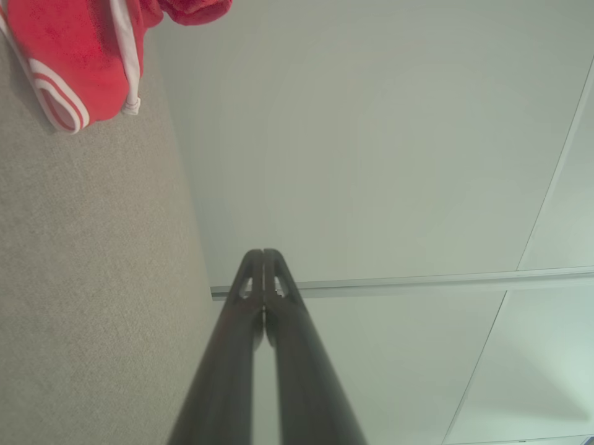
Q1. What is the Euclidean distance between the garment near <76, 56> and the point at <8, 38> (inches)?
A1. About 1.4 in

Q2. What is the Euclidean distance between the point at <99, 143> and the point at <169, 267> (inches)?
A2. About 6.5 in

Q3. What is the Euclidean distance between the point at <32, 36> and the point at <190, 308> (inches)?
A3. About 13.3 in

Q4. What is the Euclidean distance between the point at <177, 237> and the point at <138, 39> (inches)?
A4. About 9.2 in

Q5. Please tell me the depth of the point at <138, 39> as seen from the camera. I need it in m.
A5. About 0.199 m

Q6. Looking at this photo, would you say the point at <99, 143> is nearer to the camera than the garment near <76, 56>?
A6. Nope

